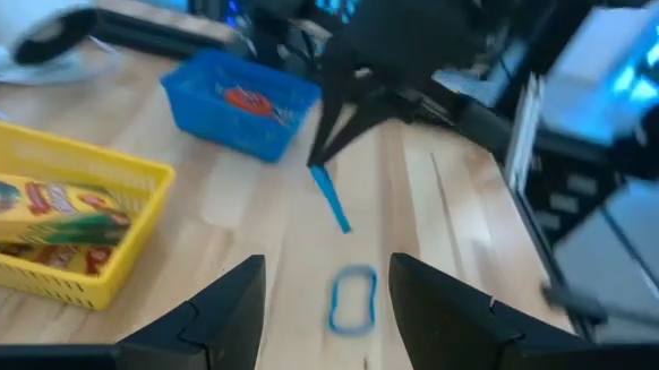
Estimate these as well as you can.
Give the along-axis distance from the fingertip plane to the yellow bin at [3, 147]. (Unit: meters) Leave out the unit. 0.189
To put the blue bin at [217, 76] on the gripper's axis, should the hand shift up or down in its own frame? up
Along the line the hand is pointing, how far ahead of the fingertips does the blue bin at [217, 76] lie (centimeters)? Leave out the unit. 40.2
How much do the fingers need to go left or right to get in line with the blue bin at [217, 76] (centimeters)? left 11.6
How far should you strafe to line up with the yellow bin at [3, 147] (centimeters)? left 24.5
